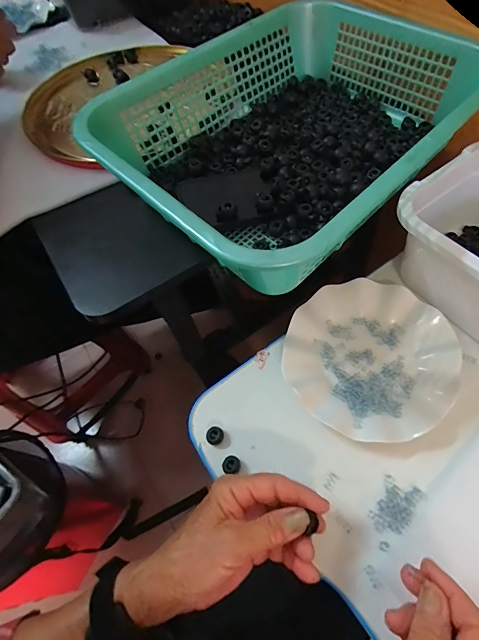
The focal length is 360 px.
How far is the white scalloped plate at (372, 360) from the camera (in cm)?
40.3
